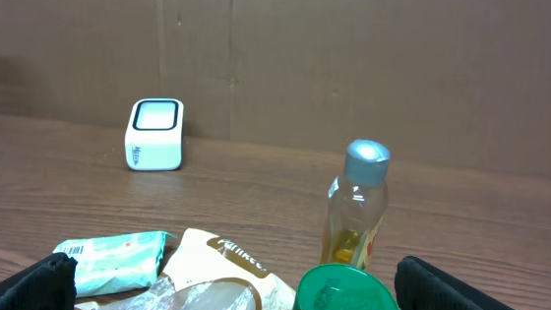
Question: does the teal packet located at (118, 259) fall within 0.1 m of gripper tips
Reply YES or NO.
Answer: NO

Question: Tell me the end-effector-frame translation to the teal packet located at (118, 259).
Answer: 12.3 cm to the left, 15.2 cm down, 16.8 cm forward

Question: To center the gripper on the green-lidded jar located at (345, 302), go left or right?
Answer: Right

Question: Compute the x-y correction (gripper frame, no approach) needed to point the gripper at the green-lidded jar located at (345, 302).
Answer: 6.6 cm to the right, 10.2 cm down

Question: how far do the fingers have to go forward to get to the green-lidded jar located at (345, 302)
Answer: Roughly 7.6 cm

